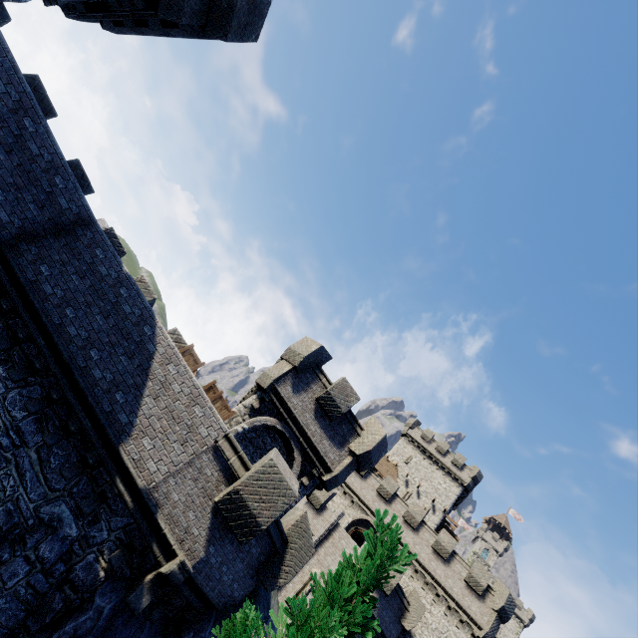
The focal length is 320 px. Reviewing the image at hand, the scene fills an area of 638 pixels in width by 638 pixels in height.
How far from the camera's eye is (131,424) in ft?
28.8

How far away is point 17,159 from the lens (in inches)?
358

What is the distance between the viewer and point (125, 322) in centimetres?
977

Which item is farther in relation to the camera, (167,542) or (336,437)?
(336,437)

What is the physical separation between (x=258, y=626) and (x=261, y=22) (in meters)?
14.8

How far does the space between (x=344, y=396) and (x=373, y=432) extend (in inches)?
89.0

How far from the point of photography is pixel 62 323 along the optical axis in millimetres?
9156

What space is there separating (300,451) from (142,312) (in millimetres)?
9121

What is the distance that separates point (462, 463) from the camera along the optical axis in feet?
144

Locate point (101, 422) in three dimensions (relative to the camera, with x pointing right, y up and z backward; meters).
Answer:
(-5.82, -2.76, -8.52)

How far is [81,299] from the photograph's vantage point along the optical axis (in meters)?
9.58

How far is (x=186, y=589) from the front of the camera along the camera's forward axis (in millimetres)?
8438

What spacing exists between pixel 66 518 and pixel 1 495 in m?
1.56

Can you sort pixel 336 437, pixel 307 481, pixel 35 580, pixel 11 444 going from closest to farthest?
pixel 35 580, pixel 11 444, pixel 307 481, pixel 336 437

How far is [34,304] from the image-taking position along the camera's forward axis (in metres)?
9.04

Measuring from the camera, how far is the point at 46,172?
955 centimetres

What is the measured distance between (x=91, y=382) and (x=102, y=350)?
3.07 ft

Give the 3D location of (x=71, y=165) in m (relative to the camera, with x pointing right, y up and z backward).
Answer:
(-10.19, 6.30, -13.12)

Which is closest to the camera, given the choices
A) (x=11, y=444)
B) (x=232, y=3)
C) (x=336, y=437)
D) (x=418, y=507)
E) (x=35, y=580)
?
(x=35, y=580)

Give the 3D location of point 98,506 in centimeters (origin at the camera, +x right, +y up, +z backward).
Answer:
(-564, -480, -815)

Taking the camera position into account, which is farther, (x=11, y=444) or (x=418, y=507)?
(x=418, y=507)

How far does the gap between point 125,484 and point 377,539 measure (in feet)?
21.8

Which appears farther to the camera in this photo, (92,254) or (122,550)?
(92,254)
